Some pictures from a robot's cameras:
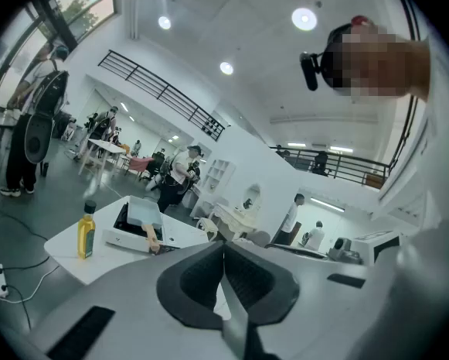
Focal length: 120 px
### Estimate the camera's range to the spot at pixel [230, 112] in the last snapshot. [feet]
18.9

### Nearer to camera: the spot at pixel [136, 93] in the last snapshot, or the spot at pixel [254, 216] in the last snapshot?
spot at pixel [254, 216] in the last snapshot

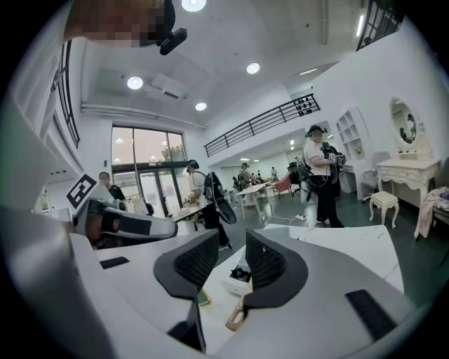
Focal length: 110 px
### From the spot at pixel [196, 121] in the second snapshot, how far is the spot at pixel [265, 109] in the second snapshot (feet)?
12.0

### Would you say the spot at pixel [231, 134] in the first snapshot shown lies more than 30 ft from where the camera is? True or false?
False

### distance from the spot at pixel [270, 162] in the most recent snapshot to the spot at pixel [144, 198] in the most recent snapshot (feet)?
22.0

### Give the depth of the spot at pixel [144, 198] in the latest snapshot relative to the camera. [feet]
10.0

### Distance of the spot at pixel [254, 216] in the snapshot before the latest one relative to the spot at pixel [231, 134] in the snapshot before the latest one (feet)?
11.4

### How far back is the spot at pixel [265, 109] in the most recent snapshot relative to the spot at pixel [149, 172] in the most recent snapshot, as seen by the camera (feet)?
2.0

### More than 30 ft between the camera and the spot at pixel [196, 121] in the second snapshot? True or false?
False

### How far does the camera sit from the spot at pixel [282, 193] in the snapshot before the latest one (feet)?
7.0

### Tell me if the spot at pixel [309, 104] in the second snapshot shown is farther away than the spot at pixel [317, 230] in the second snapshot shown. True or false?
True

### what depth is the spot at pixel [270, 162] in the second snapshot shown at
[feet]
21.0

